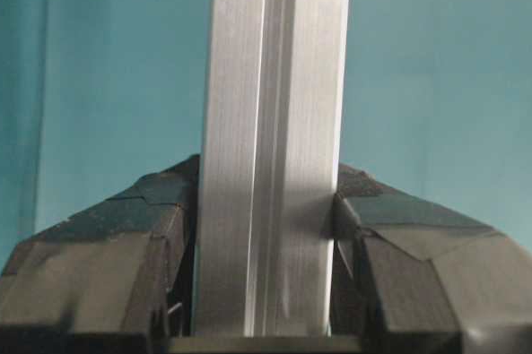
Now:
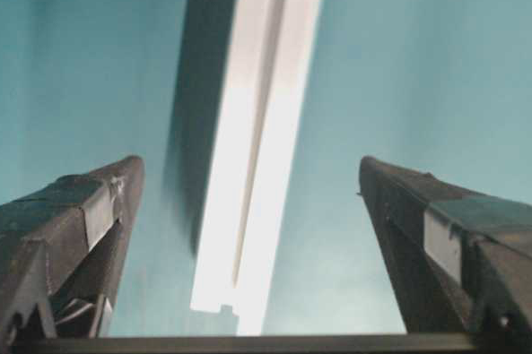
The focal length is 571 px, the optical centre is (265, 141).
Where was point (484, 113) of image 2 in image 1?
[394, 131]
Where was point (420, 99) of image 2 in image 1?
[355, 125]
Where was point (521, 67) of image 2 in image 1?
[414, 104]
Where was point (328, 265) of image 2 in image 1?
hidden
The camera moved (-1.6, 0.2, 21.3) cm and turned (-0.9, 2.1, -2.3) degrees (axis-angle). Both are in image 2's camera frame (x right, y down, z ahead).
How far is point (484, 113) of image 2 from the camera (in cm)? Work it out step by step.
Match in image 1: (394, 131)
Lens distortion: small
With the camera's turn undone = (394, 131) rotated by (0.9, -2.1, 2.3) degrees = (373, 127)
Shift in x = 373 - 484 = -111 px
Pixels from centre = 373 - 265 = 108 px
Depth = (focal length * move right - pixels from centre * move ahead) / shift = (571 * (-1.6) - 108 * 21.3) / (-111) = (-913.6 - 2300.4) / (-111) = -3214 / (-111) = 29.0 cm
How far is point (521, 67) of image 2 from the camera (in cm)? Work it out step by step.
Match in image 1: (414, 104)
Lens distortion: small
With the camera's turn undone = (414, 104) rotated by (0.9, -2.1, 2.3) degrees = (394, 101)
Shift in x = 394 - 521 = -127 px
Pixels from centre = 394 - 265 = 129 px
Depth = (focal length * move right - pixels from centre * move ahead) / shift = (571 * (-1.6) - 129 * 21.3) / (-127) = (-913.6 - 2747.7) / (-127) = -3661.3 / (-127) = 28.8 cm
